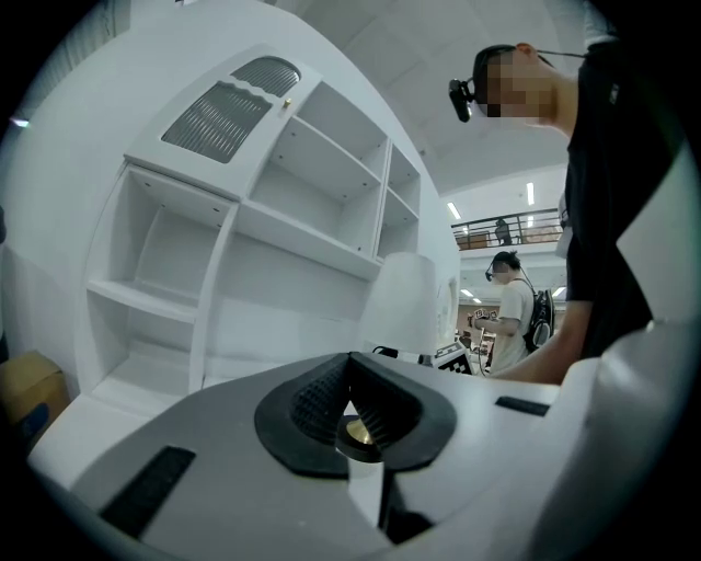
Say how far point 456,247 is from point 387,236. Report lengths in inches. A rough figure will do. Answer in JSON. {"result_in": 69}
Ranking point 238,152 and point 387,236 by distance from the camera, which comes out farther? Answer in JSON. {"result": "point 387,236"}
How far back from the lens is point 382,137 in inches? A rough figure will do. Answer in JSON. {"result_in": 25}
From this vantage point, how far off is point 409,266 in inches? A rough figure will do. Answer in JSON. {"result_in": 11}
